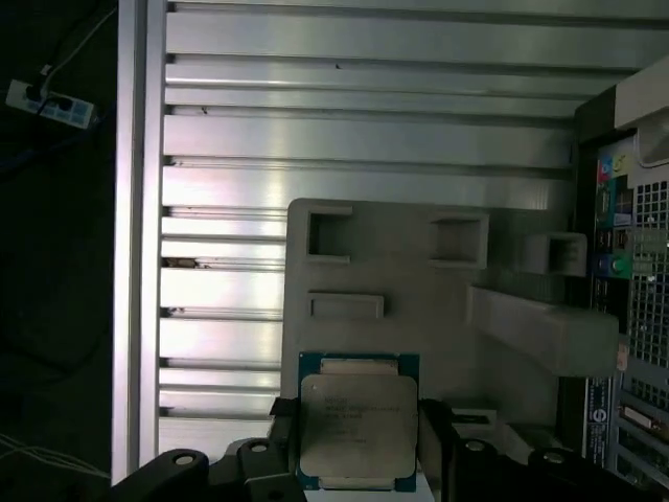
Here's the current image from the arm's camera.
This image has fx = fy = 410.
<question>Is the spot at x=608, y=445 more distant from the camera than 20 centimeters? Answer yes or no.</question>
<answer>yes</answer>
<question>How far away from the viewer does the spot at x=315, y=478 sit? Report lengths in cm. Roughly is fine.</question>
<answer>around 15 centimeters</answer>
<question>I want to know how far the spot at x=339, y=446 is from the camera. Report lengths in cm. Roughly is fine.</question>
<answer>around 14 centimeters</answer>
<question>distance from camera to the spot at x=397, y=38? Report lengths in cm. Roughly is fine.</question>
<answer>around 32 centimeters</answer>
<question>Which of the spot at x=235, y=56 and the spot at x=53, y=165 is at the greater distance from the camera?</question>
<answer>the spot at x=53, y=165</answer>
